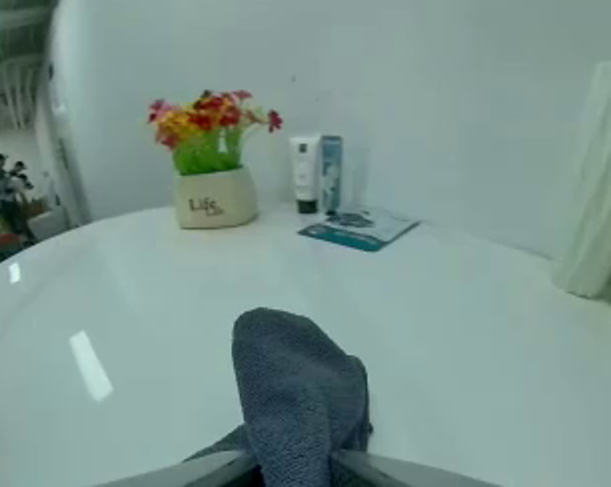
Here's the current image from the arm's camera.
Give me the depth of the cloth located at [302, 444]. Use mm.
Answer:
90 millimeters
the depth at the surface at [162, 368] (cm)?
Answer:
17.0 centimeters
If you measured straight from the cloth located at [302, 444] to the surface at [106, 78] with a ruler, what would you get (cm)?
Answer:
165.6 centimeters
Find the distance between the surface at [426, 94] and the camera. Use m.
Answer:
0.382 meters
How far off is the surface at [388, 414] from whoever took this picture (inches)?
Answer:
5.3 inches
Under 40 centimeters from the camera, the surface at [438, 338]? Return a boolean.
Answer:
true
